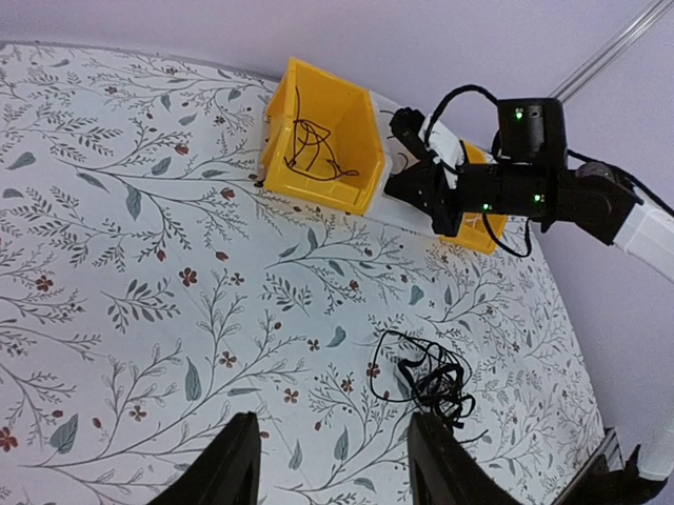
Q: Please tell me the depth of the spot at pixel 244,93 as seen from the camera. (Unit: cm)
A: 45.4
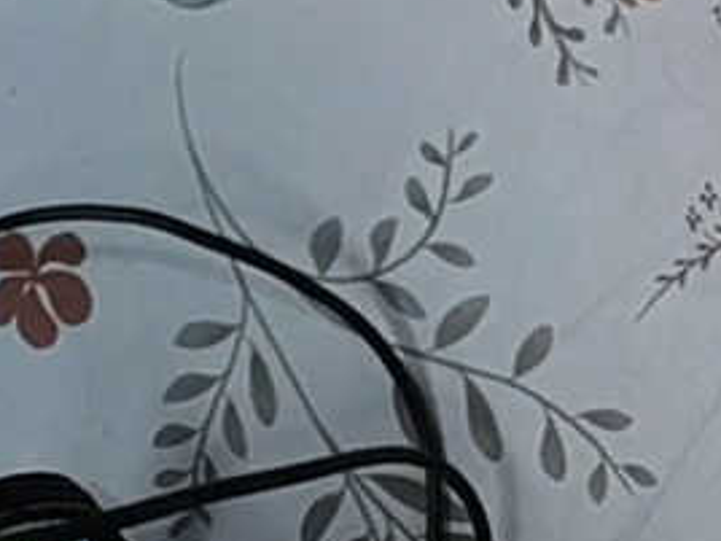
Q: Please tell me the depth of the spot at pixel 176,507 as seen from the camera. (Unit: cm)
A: 11.1
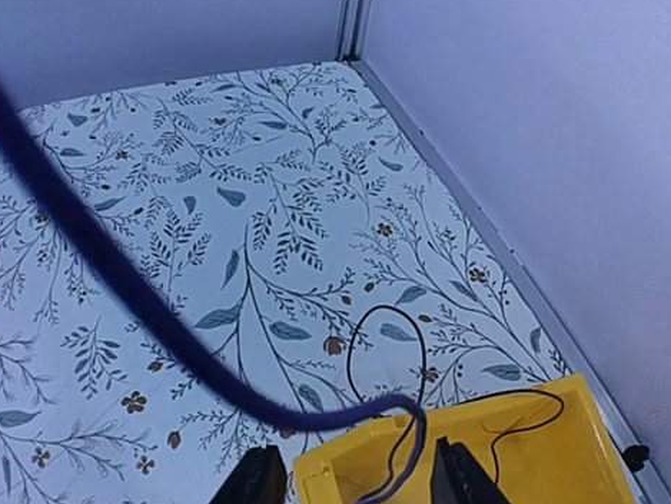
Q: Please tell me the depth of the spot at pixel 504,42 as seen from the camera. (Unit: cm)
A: 40.3
